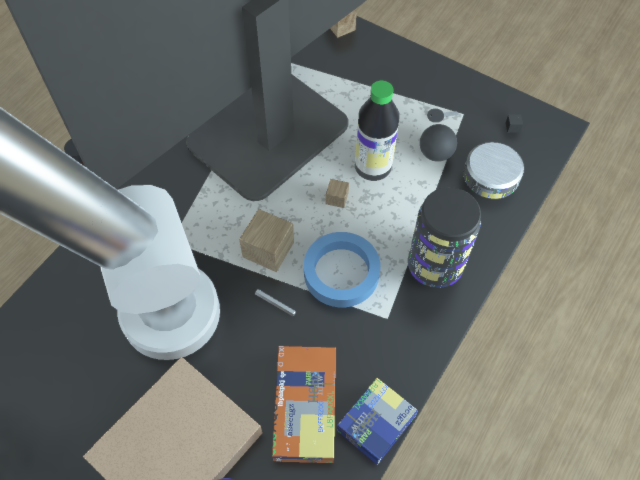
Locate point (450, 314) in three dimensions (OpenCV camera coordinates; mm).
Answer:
(179, 102, 978)

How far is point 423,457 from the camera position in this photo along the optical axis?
1641 mm

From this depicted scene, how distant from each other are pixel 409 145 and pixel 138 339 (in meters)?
0.506

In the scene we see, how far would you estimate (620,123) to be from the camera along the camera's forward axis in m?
2.126

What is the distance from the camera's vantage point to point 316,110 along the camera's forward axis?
1.141 metres

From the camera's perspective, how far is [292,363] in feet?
2.991

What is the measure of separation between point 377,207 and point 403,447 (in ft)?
2.622

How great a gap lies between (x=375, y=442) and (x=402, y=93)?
58.0 centimetres

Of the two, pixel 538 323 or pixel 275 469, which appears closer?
pixel 275 469

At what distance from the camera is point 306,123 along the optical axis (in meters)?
1.128

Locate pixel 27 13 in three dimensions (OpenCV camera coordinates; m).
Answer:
(-0.268, -0.207, 0.653)

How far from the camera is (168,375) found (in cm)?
89.8

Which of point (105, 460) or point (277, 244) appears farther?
point (277, 244)

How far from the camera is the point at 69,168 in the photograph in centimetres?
64.6

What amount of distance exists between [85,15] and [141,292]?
0.292 meters

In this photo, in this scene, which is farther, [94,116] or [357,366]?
[357,366]

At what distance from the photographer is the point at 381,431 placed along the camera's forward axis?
0.870 metres

